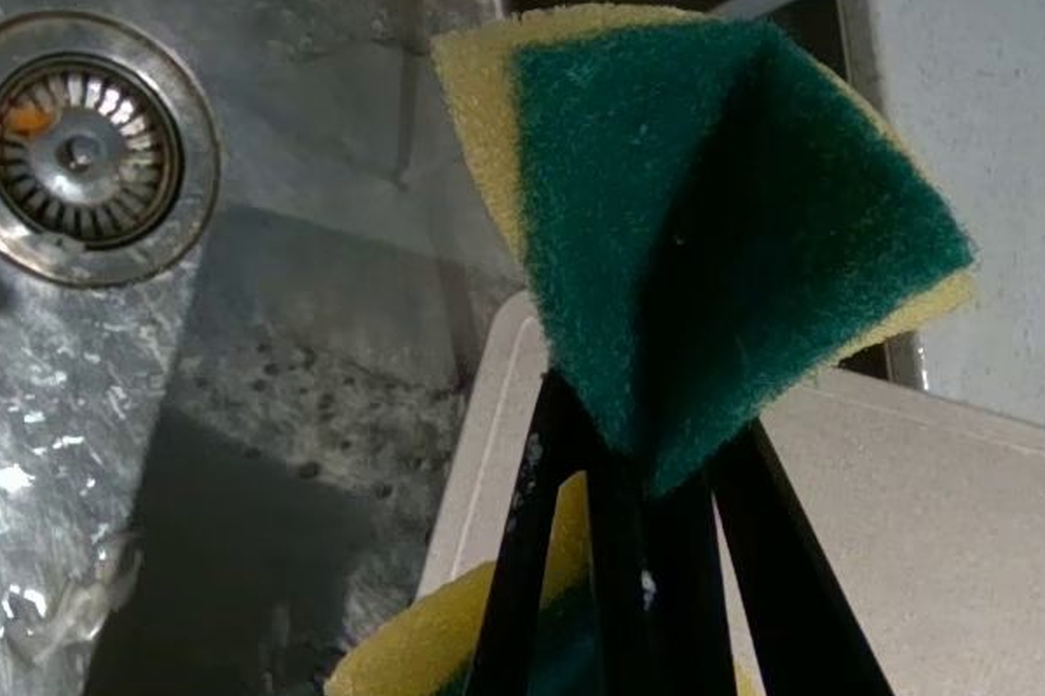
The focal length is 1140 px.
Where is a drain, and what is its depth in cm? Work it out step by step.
Location: (75, 117)
Endpoints: (79, 14), (79, 285)
Size in the image = 285 − 14 = 271 px
Real size ≈ 11.8 cm
Depth = focal length × real size ÷ size in the image = 1140 × 11.8 ÷ 271 = 49.6 cm
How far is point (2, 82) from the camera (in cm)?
47.9
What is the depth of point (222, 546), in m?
0.540
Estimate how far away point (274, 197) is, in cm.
55.8
